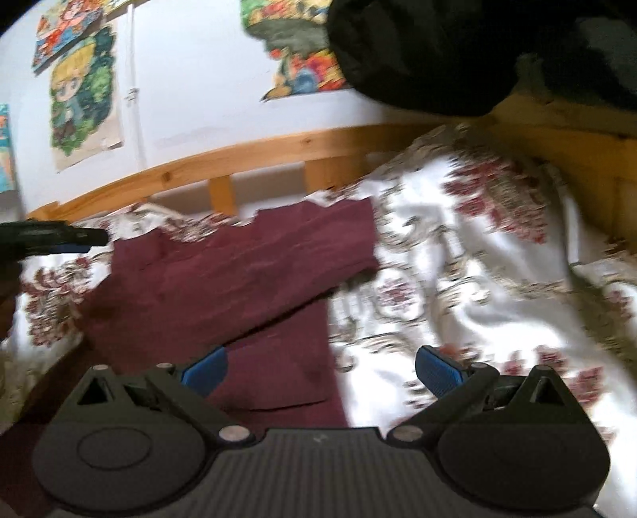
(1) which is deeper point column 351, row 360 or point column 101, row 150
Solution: point column 101, row 150
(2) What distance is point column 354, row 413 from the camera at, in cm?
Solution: 19.4 centimeters
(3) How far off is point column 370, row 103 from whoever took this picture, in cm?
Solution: 53.8 centimeters
